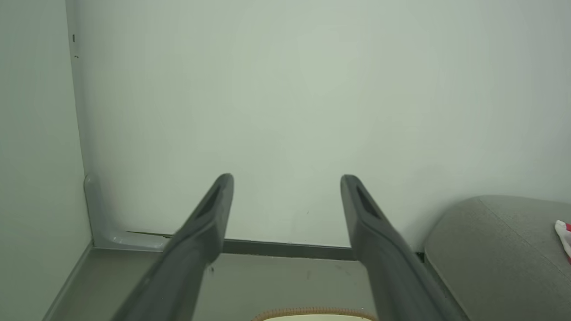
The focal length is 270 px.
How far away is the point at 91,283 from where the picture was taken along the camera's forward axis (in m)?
0.579

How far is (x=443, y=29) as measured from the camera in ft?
1.752

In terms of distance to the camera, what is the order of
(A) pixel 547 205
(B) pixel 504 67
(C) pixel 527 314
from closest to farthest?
(C) pixel 527 314 → (B) pixel 504 67 → (A) pixel 547 205

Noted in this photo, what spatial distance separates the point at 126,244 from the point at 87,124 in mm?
289

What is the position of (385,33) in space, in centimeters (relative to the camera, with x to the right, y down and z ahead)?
(19.9, -25.2, 52.9)

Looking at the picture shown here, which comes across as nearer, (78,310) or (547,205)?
(78,310)

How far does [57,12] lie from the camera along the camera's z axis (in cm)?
40.4

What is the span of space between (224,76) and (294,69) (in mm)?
141

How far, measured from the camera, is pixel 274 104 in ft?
1.885

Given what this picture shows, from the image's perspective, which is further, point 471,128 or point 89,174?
point 471,128

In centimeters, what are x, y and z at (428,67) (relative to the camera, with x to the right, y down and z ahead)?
(31.0, -20.1, 57.1)

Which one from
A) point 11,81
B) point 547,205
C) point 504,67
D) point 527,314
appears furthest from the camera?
point 547,205

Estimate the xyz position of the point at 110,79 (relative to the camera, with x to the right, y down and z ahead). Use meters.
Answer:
(-0.336, -0.157, 0.509)

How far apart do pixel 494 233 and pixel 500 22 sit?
1.522 feet

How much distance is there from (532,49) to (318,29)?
0.493 m

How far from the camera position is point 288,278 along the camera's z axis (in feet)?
2.374

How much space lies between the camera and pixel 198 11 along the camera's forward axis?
0.477 metres

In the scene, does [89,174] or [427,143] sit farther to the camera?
[427,143]

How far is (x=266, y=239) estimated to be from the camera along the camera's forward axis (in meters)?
0.759

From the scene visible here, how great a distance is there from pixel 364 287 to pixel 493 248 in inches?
13.52

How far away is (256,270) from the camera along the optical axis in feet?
2.370

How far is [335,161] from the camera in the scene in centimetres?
65.8

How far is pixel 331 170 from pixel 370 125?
0.144m
